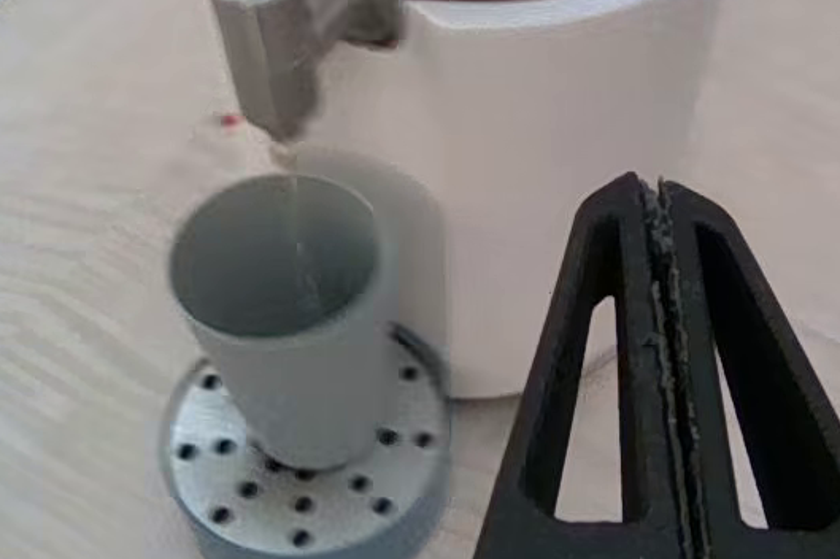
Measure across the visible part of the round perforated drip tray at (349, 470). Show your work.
True span ≈ 11.1 cm
Edge pixels: (172, 492), (448, 459)
Apparent span = sqrt((448 - 172)^2 + (492 - 459)^2) = 278 px
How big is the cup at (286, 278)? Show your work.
True span ≈ 11.9 cm
Edge pixels: (239, 183), (371, 447)
Apparent span = sqrt((371 - 239)^2 + (447 - 183)^2) = 295 px
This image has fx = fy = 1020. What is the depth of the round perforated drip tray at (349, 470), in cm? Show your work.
Depth = focal length * true span / apparent span = 1020 * 11.1 / 278 = 40.7 cm
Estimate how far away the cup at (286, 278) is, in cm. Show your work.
Depth = focal length * true span / apparent span = 1020 * 11.9 / 295 = 41.1 cm
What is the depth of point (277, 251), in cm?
39.3
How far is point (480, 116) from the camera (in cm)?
35.1
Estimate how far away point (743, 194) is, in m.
0.59
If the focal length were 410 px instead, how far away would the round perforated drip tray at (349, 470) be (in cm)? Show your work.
Depth = focal length * true span / apparent span = 410 * 11.1 / 278 = 16.4 cm
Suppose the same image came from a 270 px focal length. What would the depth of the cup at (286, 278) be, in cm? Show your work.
Depth = focal length * true span / apparent span = 270 * 11.9 / 295 = 10.9 cm
